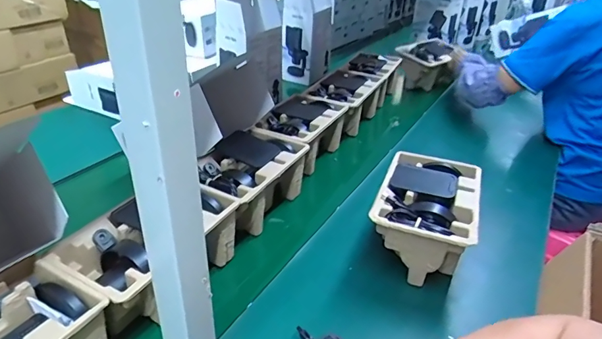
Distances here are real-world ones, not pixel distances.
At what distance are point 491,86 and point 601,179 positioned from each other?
13.23 inches

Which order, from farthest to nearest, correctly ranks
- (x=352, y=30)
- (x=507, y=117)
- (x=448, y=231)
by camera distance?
(x=352, y=30)
(x=507, y=117)
(x=448, y=231)

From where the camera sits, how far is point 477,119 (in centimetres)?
114.8

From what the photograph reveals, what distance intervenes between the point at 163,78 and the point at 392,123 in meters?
0.982

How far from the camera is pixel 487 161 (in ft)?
3.420

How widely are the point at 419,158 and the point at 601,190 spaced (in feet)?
1.934

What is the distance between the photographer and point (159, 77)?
29.4 cm

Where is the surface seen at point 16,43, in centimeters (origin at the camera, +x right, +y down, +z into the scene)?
(-120.7, -53.1, 180.7)

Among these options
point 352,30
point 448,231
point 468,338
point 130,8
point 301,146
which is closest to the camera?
point 130,8

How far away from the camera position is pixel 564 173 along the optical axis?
1051 mm

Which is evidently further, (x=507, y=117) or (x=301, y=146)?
(x=507, y=117)

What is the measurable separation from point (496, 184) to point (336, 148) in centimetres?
35.8

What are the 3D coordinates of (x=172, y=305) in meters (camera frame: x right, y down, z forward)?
(-0.119, 0.127, 0.397)

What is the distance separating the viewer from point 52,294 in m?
0.478

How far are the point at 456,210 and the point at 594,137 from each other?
58.0 centimetres

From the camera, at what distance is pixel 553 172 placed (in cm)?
105.2

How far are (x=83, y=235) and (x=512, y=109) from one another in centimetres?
102.1

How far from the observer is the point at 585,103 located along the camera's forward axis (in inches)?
38.82

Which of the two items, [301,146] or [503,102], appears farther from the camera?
[503,102]

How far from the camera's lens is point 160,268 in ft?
1.245

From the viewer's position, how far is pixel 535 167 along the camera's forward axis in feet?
3.444

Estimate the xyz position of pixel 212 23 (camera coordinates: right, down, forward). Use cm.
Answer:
(-23.8, -39.2, 114.7)

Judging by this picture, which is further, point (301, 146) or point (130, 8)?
point (301, 146)
